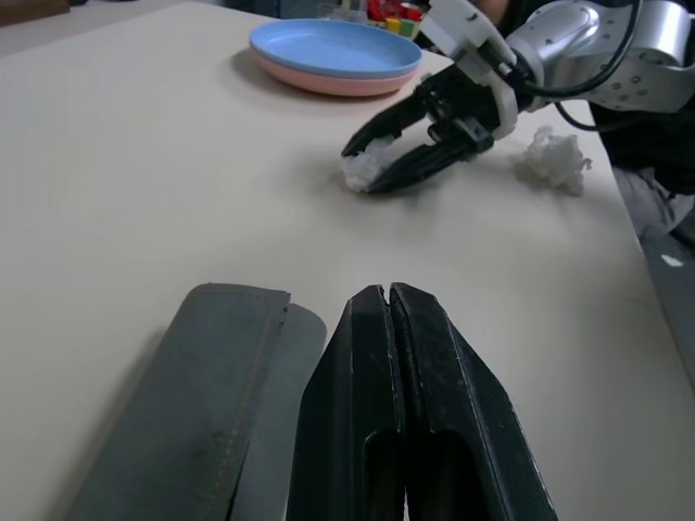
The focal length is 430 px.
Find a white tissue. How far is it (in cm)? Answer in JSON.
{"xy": [554, 162], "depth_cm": 36.6}
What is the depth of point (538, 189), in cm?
34.9
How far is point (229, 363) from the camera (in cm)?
15.9
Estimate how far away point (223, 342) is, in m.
0.165
